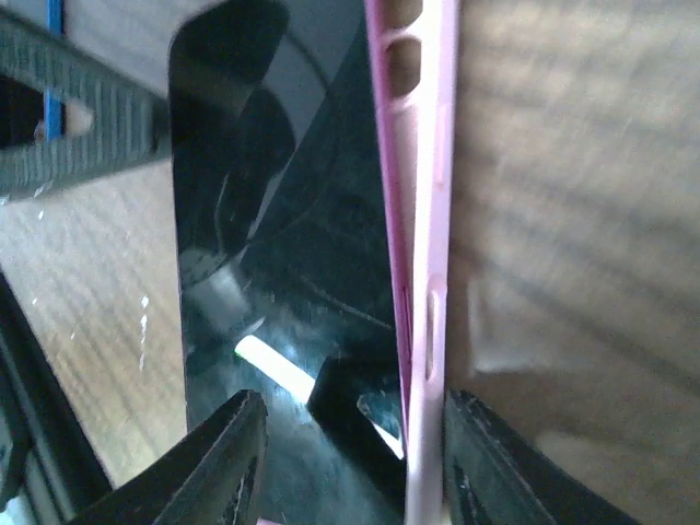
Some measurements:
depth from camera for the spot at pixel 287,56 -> about 11.7 cm
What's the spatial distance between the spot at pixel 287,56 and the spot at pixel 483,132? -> about 5.9 cm
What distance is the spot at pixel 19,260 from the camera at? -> about 28.8 cm
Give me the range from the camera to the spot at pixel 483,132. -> about 9.5 cm
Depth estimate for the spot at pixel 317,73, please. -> about 11.2 cm
